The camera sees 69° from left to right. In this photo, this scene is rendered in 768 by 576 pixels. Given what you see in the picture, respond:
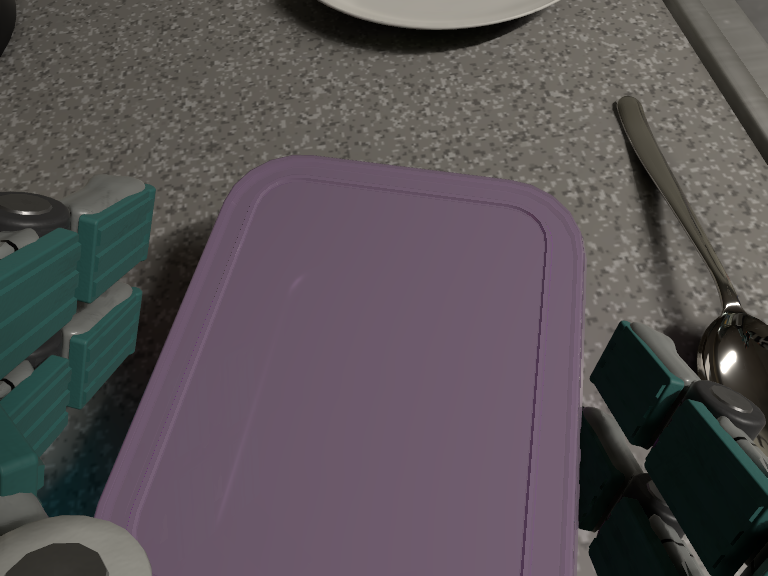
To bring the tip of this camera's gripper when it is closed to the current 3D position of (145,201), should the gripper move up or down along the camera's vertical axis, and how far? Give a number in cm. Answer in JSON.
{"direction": "up", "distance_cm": 3.2}

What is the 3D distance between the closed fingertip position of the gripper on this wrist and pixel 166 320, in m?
0.124

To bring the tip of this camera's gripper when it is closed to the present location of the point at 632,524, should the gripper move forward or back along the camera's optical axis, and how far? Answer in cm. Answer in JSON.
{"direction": "back", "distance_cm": 2.8}

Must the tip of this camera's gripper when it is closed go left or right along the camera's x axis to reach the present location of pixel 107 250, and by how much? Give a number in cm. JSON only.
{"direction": "left", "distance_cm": 5.4}

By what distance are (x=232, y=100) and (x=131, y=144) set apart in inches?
2.22

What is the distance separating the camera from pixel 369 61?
307 millimetres

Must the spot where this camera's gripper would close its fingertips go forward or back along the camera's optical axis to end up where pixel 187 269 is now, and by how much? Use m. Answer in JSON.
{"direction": "forward", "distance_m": 0.098}

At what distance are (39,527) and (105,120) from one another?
292mm

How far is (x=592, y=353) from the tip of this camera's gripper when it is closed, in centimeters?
11.2

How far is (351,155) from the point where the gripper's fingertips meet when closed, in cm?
14.9

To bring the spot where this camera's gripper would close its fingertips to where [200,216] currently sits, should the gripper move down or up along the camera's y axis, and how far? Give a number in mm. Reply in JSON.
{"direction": "up", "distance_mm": 46}

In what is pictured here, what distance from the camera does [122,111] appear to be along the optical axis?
29.7 cm

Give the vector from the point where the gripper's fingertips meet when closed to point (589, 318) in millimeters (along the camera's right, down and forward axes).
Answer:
(87, 0, 79)

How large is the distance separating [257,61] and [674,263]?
23.8 centimetres

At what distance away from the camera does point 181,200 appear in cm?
26.6

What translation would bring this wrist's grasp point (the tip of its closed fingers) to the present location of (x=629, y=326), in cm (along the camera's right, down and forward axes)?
(6.6, -0.2, -0.6)

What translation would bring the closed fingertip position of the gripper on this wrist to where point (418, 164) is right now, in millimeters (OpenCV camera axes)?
(20, -72, 122)

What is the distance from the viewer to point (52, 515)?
19.9 centimetres

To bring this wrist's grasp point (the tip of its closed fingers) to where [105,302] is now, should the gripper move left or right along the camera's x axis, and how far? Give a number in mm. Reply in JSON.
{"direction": "left", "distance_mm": 63}

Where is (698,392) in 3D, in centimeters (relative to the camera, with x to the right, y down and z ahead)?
(6.6, 2.2, 11.7)
